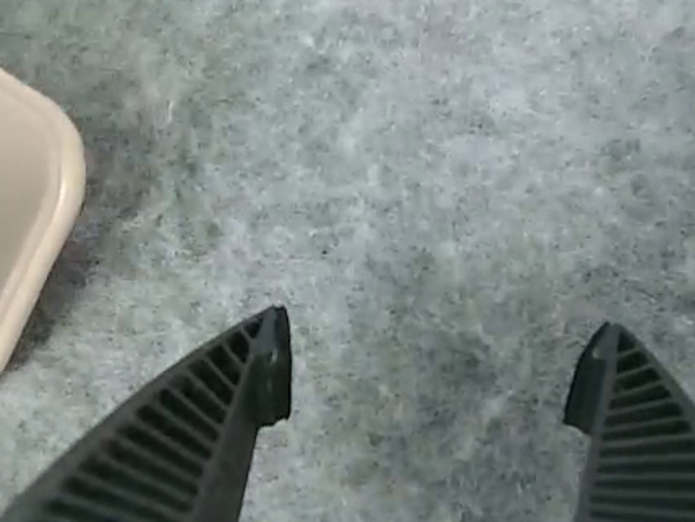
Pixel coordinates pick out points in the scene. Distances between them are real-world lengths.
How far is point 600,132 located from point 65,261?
133 millimetres

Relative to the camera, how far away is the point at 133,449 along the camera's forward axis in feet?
0.313

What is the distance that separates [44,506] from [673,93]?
0.158 meters

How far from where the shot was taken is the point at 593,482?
0.093 meters

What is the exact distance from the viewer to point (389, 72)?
0.601 feet

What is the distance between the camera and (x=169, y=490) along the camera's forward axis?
0.305ft

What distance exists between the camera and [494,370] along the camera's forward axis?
0.162 metres

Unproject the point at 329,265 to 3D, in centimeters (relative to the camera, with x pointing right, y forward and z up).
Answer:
(-0.4, 17.2, -0.1)

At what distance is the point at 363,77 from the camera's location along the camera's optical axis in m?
0.183

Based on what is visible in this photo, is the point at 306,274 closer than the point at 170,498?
No

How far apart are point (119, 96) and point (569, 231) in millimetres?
119

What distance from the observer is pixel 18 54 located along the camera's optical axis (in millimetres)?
196

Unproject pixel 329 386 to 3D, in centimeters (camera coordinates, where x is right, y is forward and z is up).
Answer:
(-0.4, 16.5, -2.8)

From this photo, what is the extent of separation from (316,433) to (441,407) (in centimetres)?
2.8

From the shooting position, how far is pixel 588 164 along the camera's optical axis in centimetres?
17.1

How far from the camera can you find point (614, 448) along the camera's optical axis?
3.87 inches

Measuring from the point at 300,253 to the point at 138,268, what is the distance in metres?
0.040

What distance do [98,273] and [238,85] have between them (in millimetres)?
59

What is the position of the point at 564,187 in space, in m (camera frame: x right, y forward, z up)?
(0.051, 0.170, 0.017)

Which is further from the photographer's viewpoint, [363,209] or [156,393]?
[363,209]

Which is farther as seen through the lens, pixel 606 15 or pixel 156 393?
pixel 606 15
